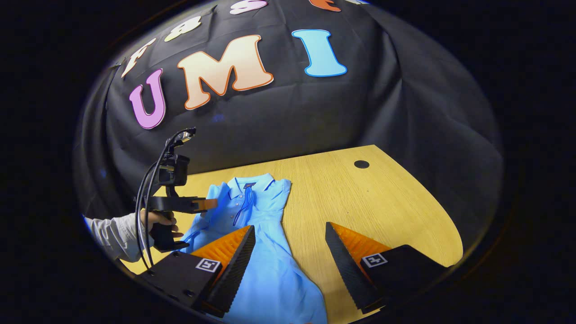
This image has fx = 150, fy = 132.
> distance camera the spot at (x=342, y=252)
8.8 cm
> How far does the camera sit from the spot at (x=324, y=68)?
40.3 cm
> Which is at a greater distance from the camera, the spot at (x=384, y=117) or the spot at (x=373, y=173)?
the spot at (x=384, y=117)
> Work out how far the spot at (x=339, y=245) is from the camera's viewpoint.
9.9 cm
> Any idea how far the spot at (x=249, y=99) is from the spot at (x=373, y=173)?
50.6 cm
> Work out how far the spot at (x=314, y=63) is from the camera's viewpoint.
39.1 cm
